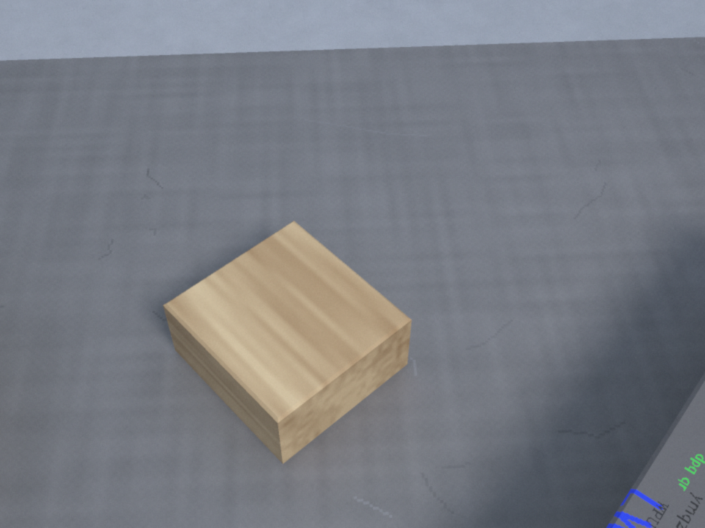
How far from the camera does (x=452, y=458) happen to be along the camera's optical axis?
0.199 metres

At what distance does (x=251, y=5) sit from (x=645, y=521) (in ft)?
4.990

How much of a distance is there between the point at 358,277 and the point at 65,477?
0.265 feet

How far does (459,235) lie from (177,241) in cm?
7.9

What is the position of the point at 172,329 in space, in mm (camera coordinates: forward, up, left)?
(208, -16, 43)

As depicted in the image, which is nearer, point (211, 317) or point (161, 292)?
point (211, 317)

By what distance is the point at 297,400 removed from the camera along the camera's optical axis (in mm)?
185

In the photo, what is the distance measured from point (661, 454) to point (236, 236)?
13.0 centimetres

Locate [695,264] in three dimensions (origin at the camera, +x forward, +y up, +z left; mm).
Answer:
(236, 0, -94)

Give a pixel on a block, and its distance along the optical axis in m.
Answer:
(288, 338), 0.195 m

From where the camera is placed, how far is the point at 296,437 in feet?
0.634

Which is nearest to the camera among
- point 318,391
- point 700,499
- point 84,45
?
point 700,499

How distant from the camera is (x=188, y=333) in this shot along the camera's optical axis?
7.81 inches

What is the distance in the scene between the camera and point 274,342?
19.5 centimetres

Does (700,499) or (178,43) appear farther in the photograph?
(178,43)

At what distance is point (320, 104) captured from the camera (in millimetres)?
279

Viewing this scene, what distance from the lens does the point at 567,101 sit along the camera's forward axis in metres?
0.280

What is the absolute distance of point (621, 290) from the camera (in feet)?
0.756
